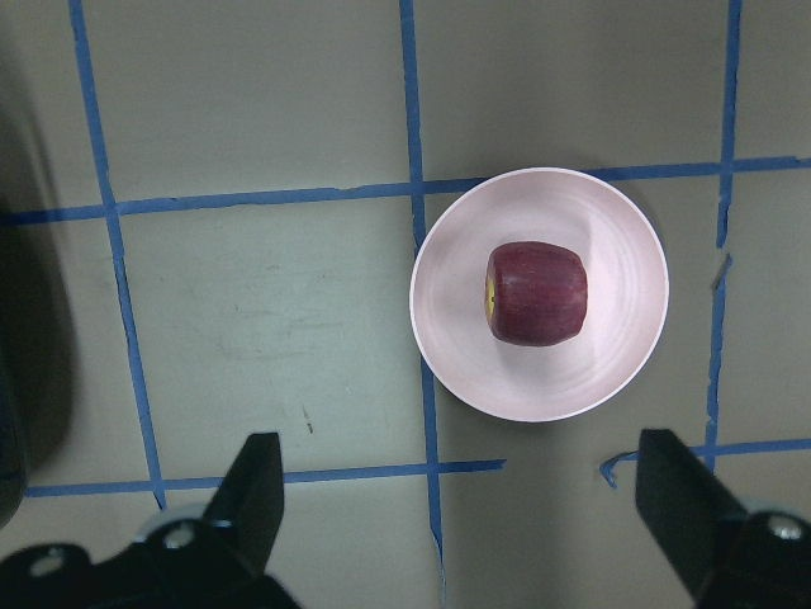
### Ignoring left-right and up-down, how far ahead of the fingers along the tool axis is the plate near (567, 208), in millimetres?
317 millimetres

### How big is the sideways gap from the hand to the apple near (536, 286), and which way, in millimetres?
right 64 millimetres

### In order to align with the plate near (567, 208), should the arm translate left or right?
right

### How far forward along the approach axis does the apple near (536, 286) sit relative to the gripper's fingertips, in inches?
9.6 inches

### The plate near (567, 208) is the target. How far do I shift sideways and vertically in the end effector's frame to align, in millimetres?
right 98 millimetres / up 47 millimetres

